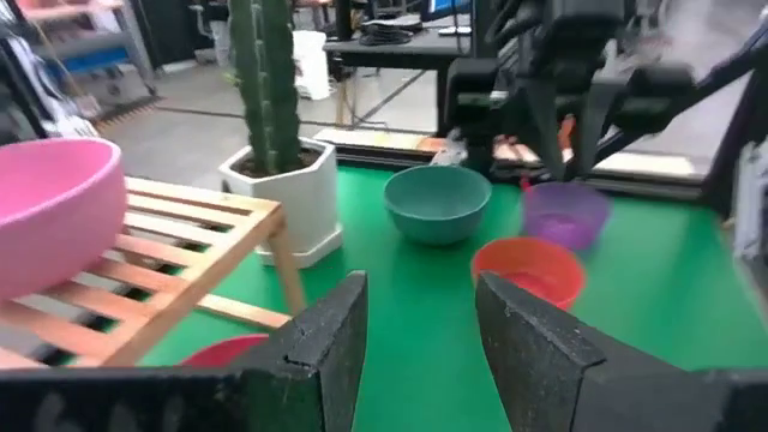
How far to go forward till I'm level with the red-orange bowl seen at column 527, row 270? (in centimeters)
Around 34.8 cm to go.
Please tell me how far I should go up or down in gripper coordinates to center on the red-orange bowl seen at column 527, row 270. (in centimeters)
The gripper should go 17.4 cm down.
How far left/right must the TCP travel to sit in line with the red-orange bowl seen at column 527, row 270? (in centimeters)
Probably 16.7 cm right.
